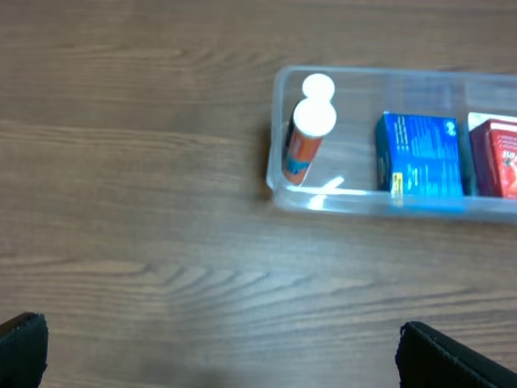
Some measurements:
sideways alignment to the container at 376,91 (centimeters; use signs: + is right): +16.3
sideways alignment to the blue box at 417,143 (centimeters; use signs: + is right): +21.7
sideways alignment to the white cap at 319,89 (centimeters; use signs: + is right): +8.8
fingertip advance needed to reach the white cap at 319,89 (centimeters): 27.5
the container at 376,91 forward distance from tips along the gripper's pointing direction (centimeters): 32.9
TCP approach distance the blue box at 417,143 (centimeters): 32.4
